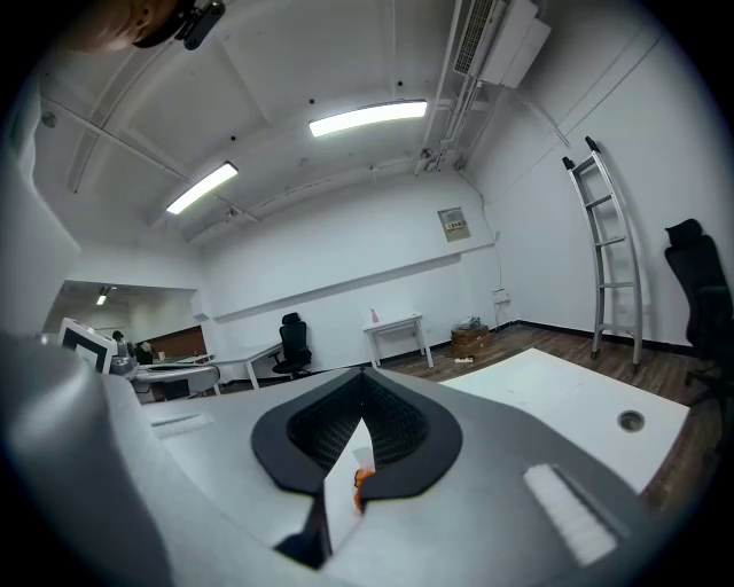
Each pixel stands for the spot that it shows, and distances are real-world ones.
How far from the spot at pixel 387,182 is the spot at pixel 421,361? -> About 2667 millimetres.
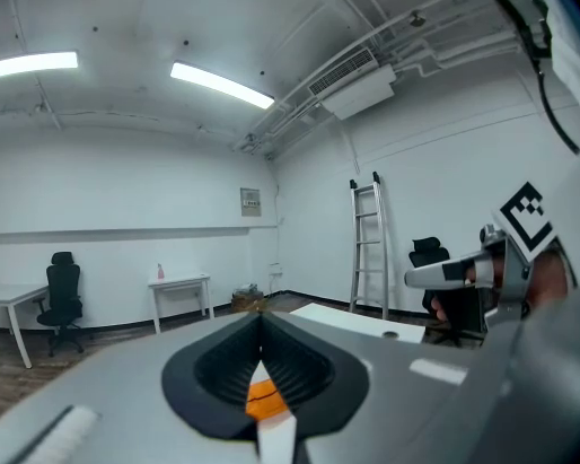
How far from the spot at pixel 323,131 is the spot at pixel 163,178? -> About 2492 millimetres.
